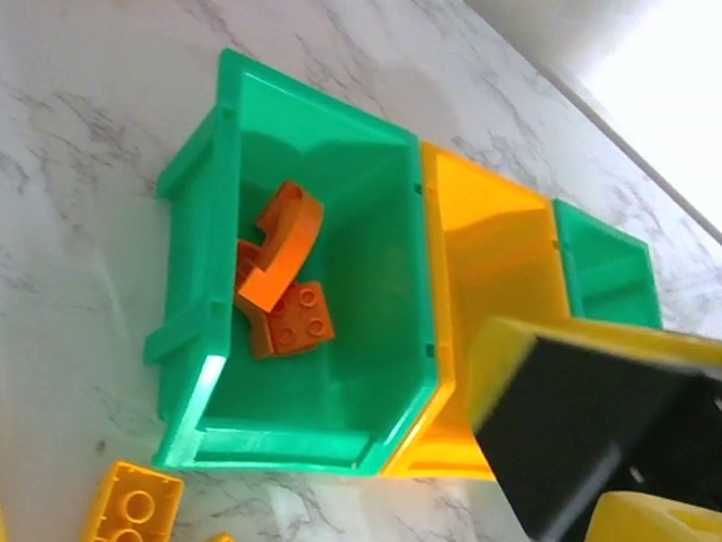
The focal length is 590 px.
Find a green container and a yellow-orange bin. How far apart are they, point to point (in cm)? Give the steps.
Green container: pixel (332, 407), depth: about 32.8 cm
Yellow-orange bin: pixel (492, 228), depth: about 39.2 cm
Offset across the image: about 15.9 cm
Depth offset = 39.2 - 32.8 = 6.4 cm
Straight-line distance = sqrt(offset across the image^2 + depth offset^2) = sqrt(15.9^2 + 6.4^2) = 17.1 cm
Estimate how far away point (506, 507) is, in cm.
40.0
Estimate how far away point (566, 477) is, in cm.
15.0
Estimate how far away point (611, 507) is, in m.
0.092
